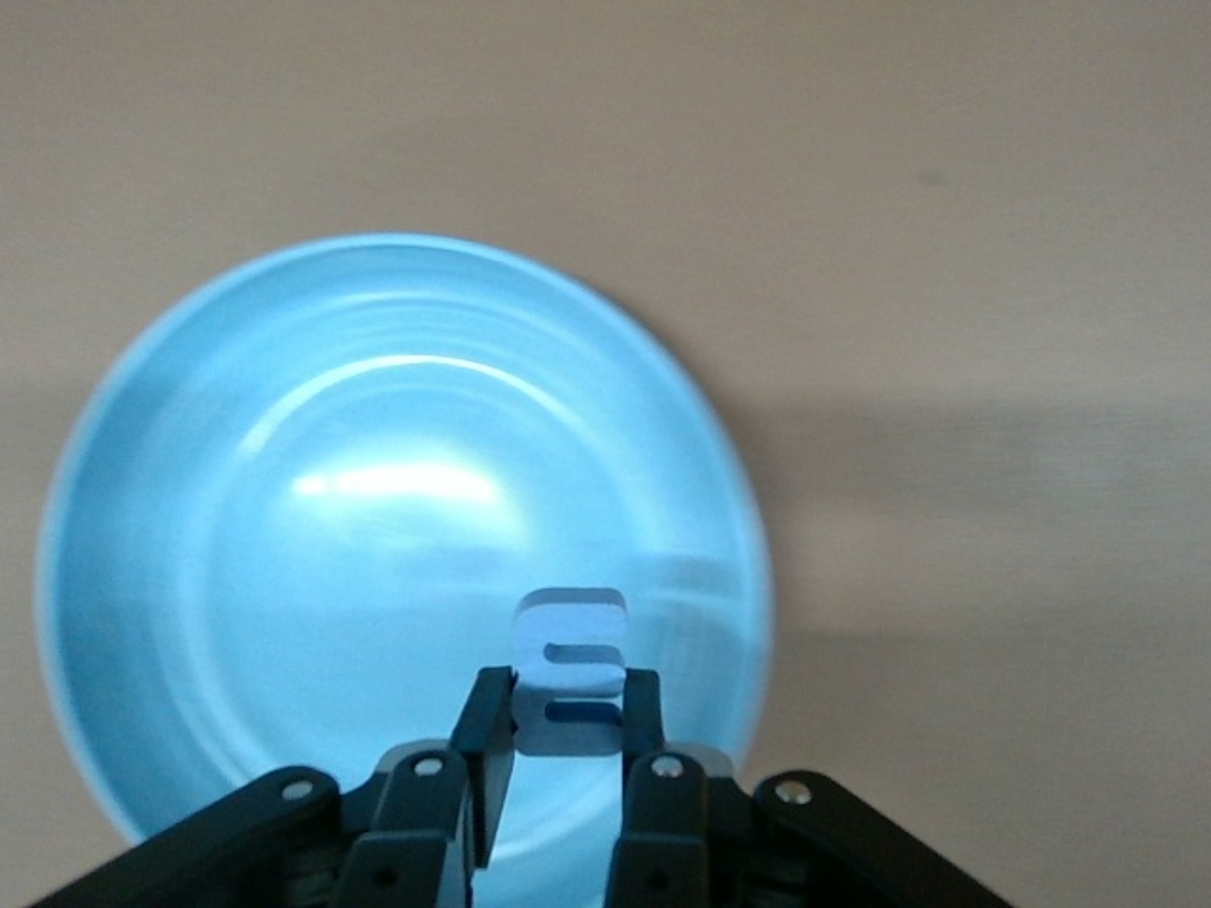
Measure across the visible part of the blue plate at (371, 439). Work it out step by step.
True size ~ 19.5 cm
Edges: (39, 565), (741, 470)
Apparent size = sqrt((741 - 39)**2 + (565 - 470)**2) = 708 px
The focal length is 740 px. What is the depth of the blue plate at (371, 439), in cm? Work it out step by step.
Distance from the camera = focal length * true size / apparent size = 740 * 19.5 / 708 = 20.4 cm
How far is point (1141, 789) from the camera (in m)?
0.21
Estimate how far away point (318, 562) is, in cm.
22.0
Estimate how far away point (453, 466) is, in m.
0.22
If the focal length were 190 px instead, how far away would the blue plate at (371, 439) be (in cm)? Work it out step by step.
Distance from the camera = focal length * true size / apparent size = 190 * 19.5 / 708 = 5.2 cm
